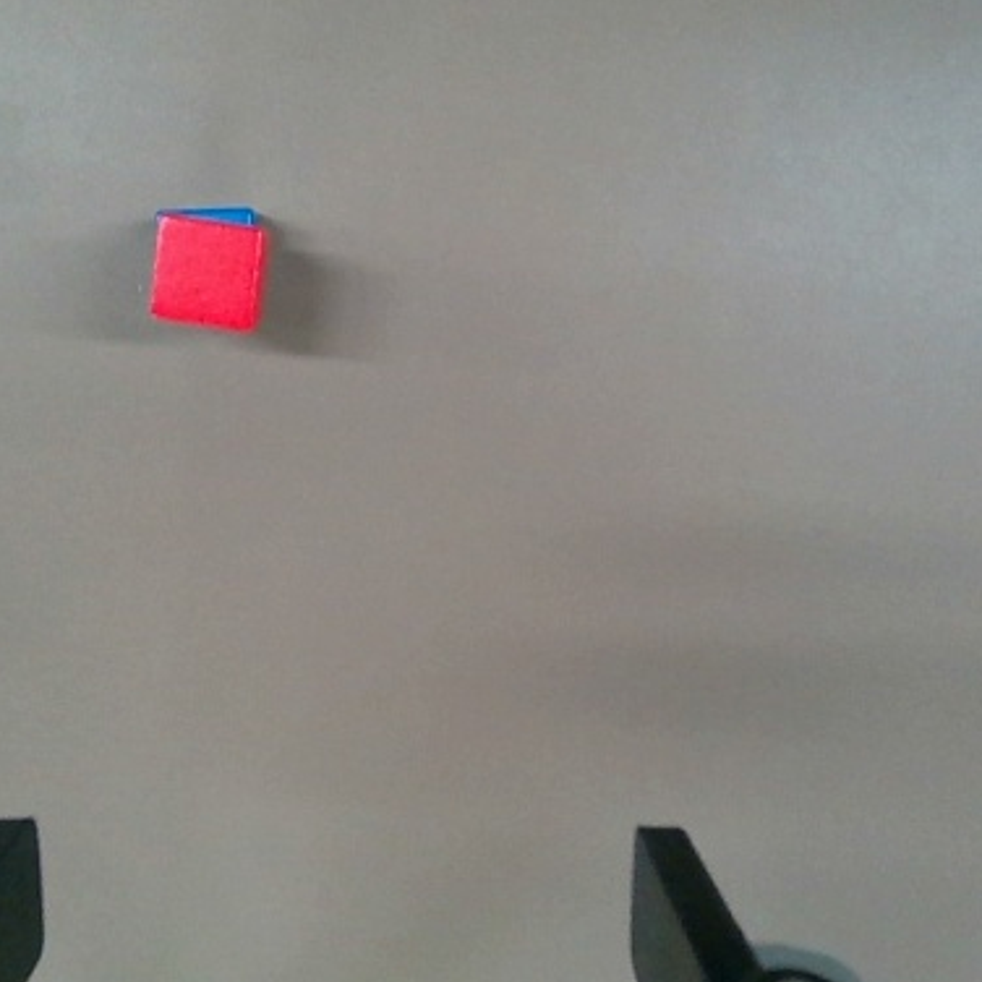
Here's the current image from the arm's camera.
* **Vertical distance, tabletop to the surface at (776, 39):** 0.00 m
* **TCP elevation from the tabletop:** 0.44 m
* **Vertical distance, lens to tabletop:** 0.59 m
